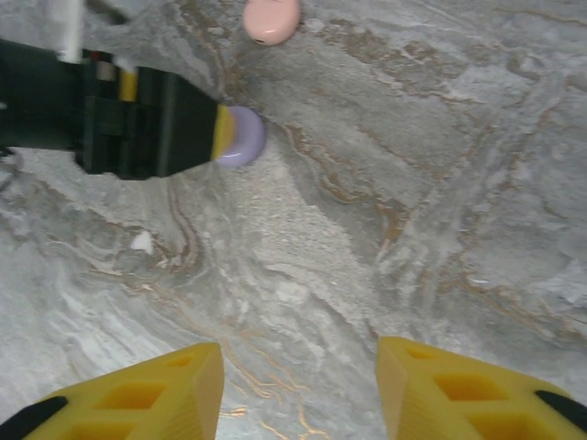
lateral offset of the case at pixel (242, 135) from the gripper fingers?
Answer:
Probably 4.2 cm left.
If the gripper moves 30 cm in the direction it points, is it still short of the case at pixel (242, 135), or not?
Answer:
no
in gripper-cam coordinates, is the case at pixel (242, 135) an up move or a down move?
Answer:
Shift up.
